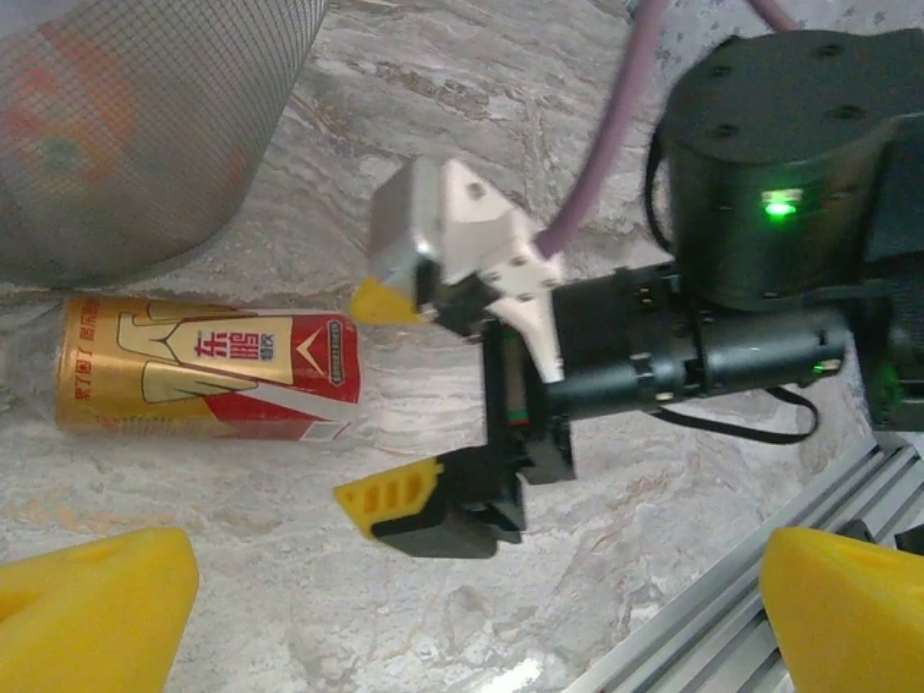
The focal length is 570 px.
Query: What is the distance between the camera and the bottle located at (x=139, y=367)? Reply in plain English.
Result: 25.2 cm, roughly.
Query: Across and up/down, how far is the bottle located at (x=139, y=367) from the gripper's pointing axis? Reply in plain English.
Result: The gripper should go 15.1 cm to the left and 4.5 cm down.
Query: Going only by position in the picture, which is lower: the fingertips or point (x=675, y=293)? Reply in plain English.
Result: In the picture, the fingertips appear lower than point (x=675, y=293).
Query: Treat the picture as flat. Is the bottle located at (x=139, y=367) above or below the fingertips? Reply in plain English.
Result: In the picture, the bottle located at (x=139, y=367) is above the fingertips.
